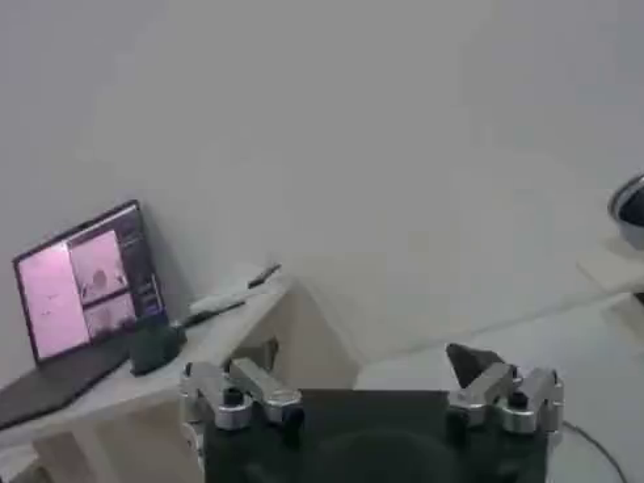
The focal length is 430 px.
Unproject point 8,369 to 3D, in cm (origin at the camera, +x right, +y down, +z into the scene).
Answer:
(-76.0, 31.1, 108.5)

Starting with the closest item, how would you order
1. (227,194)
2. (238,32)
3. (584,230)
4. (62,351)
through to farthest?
1. (584,230)
2. (238,32)
3. (227,194)
4. (62,351)

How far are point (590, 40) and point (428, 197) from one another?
29.9cm

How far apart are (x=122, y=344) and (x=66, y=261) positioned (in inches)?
10.24

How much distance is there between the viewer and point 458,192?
0.658 m

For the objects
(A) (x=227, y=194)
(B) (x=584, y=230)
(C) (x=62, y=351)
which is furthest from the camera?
(C) (x=62, y=351)

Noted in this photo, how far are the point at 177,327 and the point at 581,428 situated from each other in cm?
56.2

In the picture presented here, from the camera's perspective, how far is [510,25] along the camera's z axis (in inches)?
22.86

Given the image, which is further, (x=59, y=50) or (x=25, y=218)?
(x=25, y=218)

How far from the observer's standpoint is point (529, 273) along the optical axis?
0.655 metres

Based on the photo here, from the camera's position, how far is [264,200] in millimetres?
764

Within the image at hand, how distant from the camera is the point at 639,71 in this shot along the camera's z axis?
1.785ft

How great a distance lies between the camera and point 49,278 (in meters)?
0.932

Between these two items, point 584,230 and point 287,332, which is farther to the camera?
point 287,332

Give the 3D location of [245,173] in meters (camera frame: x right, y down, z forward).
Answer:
(-0.131, -0.117, 0.764)

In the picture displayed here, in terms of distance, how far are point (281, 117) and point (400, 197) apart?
0.774ft

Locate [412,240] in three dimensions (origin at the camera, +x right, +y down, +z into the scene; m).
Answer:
(0.148, -0.001, 0.700)

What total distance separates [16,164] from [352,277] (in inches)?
29.16

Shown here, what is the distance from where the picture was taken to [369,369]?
76.0cm

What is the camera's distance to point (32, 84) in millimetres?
870

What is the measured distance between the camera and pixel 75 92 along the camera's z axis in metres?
0.841

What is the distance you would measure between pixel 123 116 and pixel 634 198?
807 mm

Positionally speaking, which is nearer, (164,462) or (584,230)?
(584,230)
